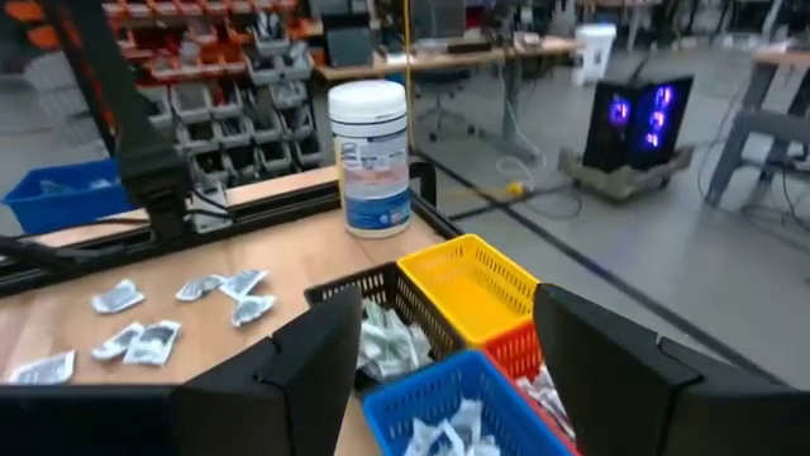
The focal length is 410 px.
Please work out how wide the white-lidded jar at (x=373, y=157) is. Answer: 101 millimeters
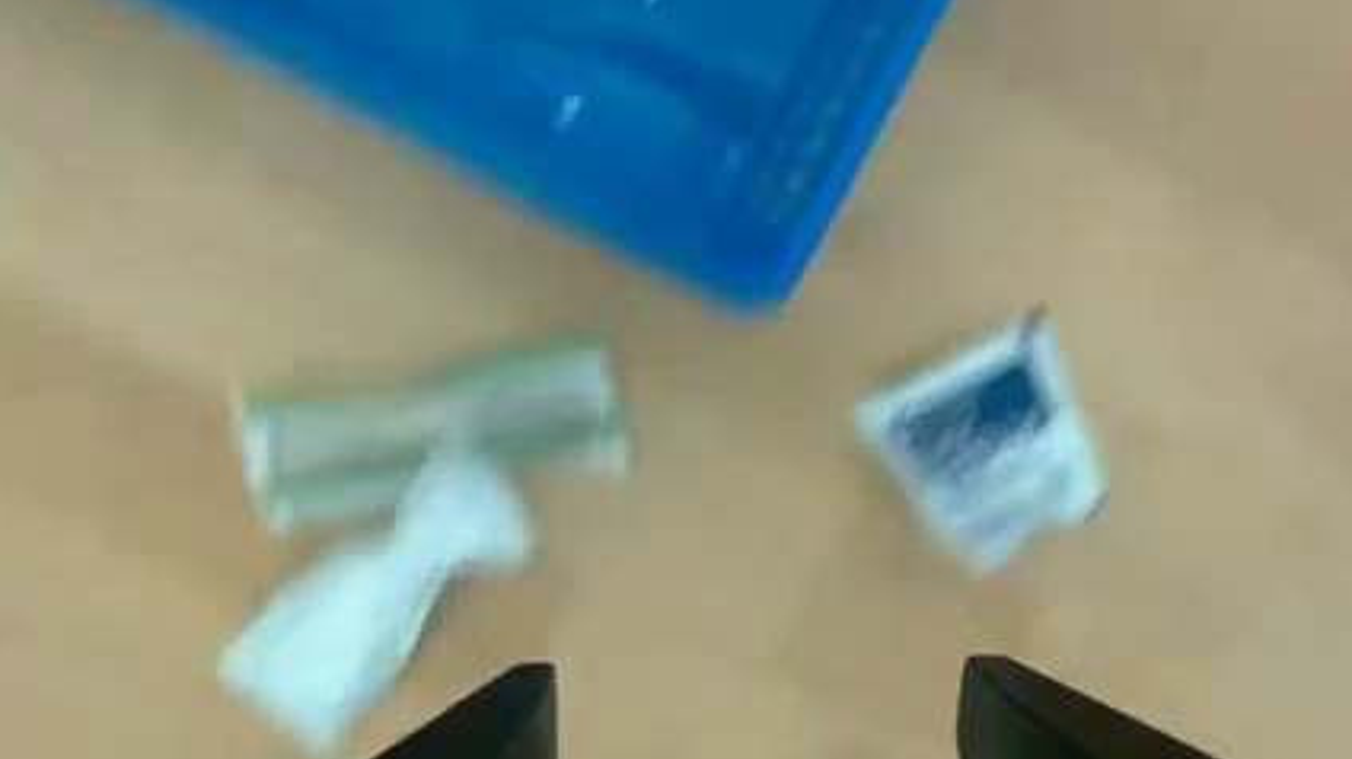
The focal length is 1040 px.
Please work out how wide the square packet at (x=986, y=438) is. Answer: 44 millimeters
